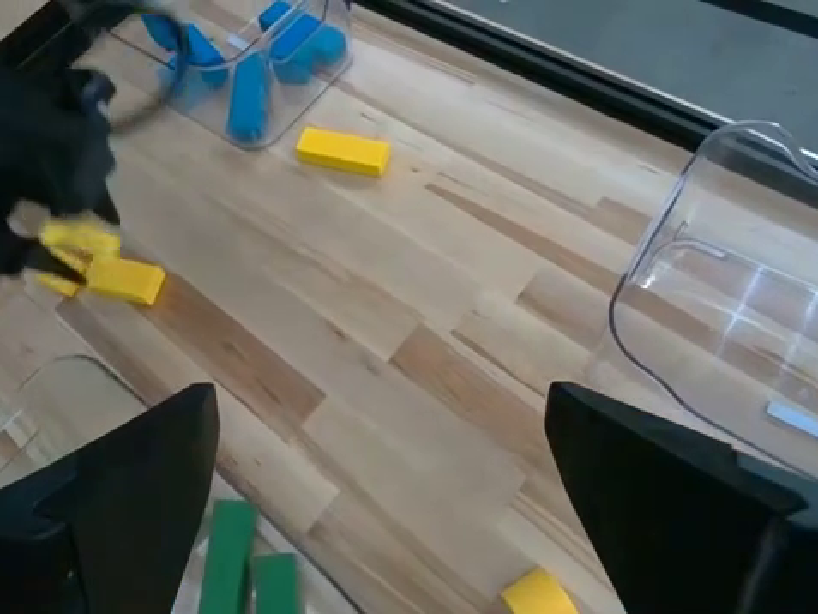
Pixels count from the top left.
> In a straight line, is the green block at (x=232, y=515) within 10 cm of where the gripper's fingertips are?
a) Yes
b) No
b) No
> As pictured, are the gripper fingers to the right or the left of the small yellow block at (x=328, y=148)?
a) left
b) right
b) right
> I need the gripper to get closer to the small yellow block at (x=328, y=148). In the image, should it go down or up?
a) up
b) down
a) up
